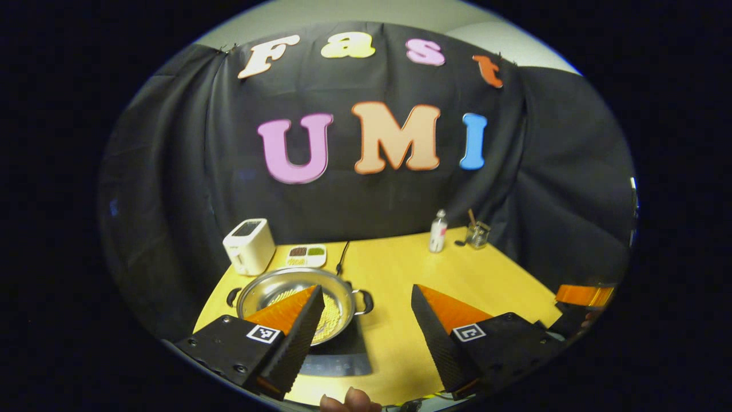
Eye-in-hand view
[request] Quick one: depth of pixel (391, 316) (inches)?
[reply] About 16.3 inches.
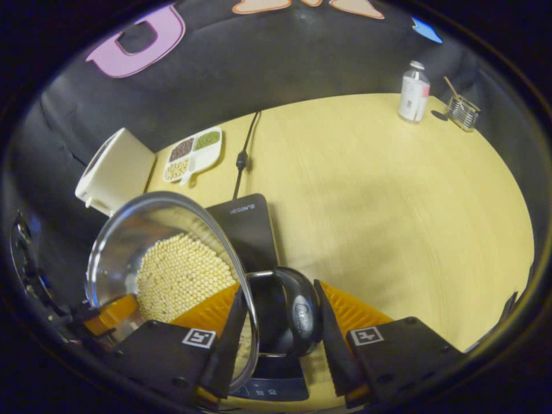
[request] Quick one: depth of pixel (398, 236) (inches)?
[reply] About 8.3 inches.
